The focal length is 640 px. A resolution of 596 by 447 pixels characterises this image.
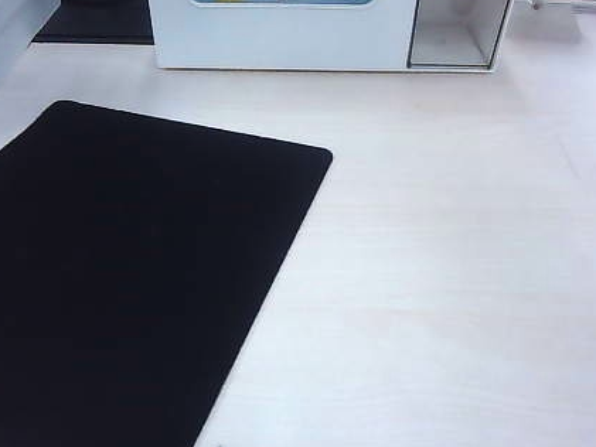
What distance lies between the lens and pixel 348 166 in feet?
1.181

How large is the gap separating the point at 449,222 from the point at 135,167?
169mm

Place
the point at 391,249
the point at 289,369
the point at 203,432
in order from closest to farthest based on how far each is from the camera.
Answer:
the point at 203,432, the point at 289,369, the point at 391,249

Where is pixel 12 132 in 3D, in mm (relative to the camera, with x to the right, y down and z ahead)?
(-171, -55, 377)

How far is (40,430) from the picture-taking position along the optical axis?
22.6 centimetres

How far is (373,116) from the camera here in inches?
15.80

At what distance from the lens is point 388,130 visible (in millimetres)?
390

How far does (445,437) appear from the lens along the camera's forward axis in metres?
0.234

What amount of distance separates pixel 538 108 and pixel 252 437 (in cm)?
29.1

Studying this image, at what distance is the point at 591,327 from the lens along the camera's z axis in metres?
0.277

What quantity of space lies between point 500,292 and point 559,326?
0.089ft

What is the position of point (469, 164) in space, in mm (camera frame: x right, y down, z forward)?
(95, -33, 365)

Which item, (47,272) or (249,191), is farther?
(249,191)

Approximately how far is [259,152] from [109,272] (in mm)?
120

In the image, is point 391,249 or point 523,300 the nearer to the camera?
point 523,300

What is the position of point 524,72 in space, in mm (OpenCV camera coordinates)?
(155, -104, 453)

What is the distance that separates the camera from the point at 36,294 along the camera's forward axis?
0.274m

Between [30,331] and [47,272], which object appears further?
[47,272]

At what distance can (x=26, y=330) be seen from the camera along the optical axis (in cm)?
25.9

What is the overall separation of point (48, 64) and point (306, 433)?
0.335m

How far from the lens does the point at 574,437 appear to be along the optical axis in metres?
0.236

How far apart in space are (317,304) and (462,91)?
0.218 meters

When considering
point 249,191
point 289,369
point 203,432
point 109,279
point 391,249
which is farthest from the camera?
point 249,191
